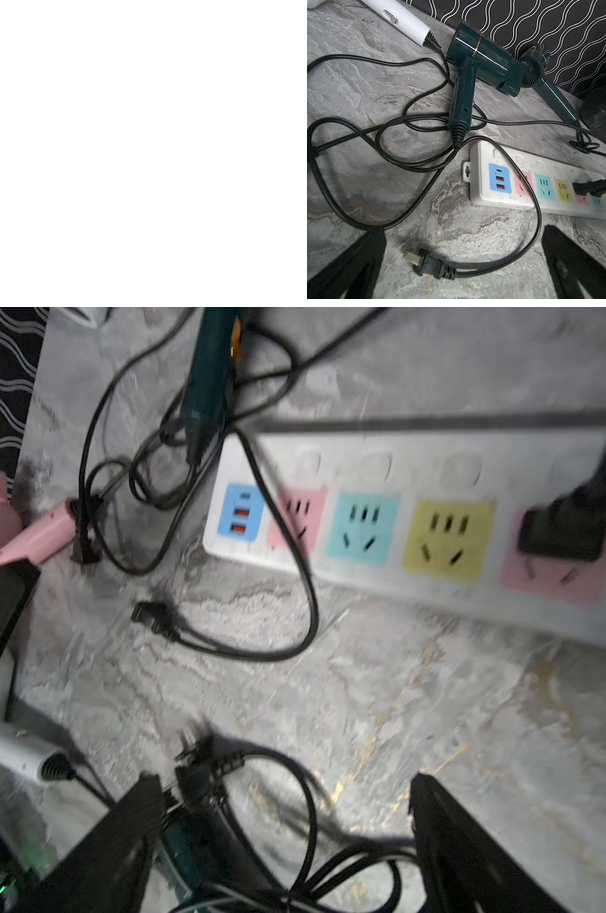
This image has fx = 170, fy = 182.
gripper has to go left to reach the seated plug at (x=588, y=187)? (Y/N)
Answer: N
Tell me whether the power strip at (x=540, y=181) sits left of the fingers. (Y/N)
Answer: N
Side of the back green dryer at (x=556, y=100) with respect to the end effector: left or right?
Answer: right
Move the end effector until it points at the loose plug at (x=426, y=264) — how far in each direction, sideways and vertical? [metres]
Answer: 0.034 metres left and 0.071 metres down
